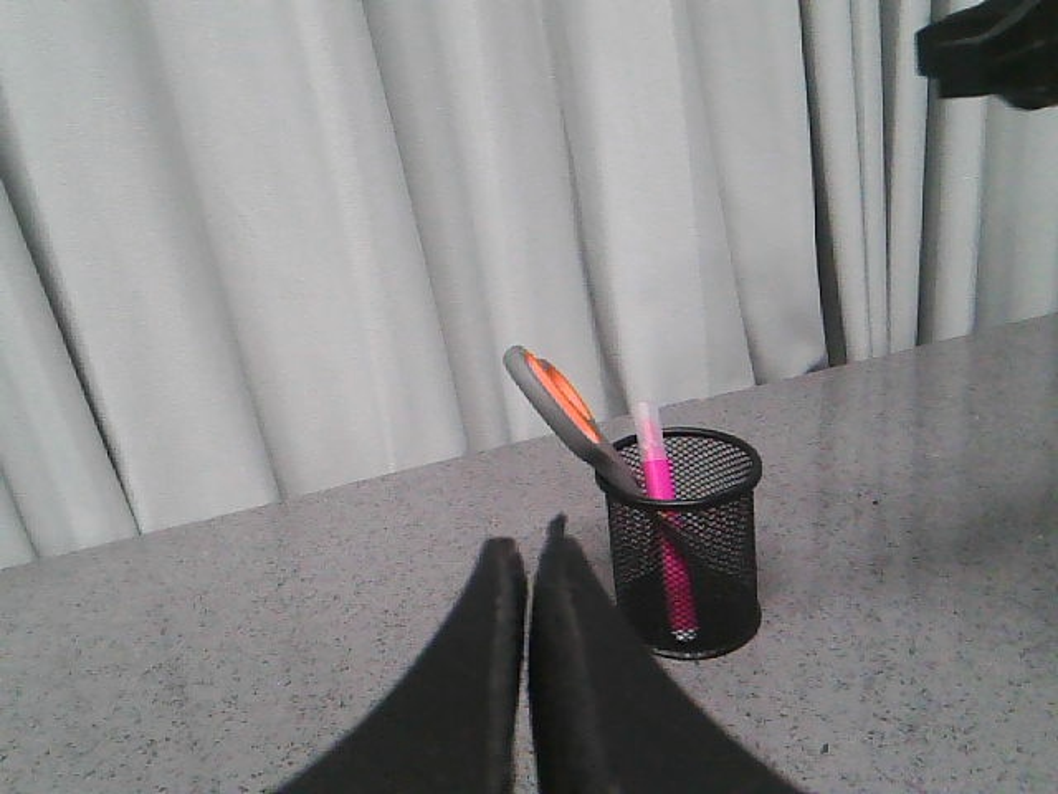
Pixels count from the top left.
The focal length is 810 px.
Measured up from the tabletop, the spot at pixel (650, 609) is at 1 inch.
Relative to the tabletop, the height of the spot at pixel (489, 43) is 13 inches.
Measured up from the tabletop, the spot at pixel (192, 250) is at 8 inches.
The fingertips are 9 inches off the tabletop.
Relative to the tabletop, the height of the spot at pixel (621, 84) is 11 inches.
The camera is 12 inches above the tabletop.
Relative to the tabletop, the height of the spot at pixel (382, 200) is 9 inches.
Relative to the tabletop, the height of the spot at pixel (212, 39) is 14 inches.
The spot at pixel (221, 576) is 0 inches above the tabletop.
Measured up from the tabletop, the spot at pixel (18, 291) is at 8 inches.
